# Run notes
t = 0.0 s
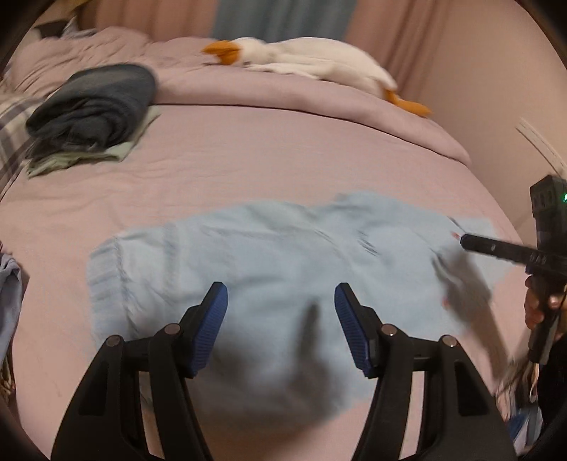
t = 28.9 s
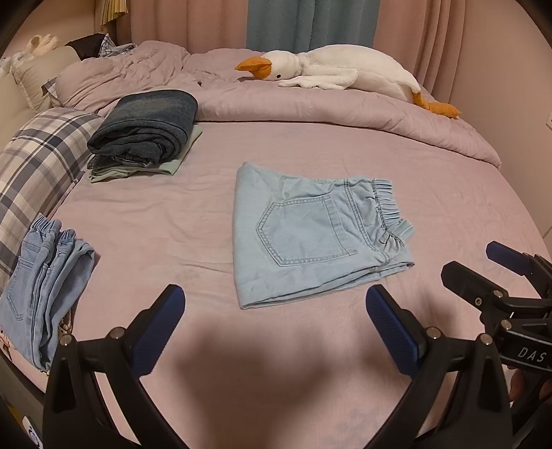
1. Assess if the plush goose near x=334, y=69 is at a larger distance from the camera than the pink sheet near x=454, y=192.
yes
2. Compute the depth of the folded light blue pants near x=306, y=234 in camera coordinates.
approximately 11 in
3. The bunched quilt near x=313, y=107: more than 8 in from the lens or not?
yes
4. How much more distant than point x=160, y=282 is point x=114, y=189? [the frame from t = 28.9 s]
approximately 4 in
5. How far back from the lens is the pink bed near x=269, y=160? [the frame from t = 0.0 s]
approximately 12 in
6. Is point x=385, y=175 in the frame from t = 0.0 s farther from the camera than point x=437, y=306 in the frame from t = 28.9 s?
yes
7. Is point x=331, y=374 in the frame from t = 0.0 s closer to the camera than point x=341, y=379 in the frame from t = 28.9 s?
yes
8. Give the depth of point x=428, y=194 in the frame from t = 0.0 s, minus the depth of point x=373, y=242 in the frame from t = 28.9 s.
4 in
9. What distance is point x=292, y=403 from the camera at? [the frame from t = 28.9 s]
approximately 6 in
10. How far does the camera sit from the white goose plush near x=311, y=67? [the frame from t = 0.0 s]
approximately 20 in
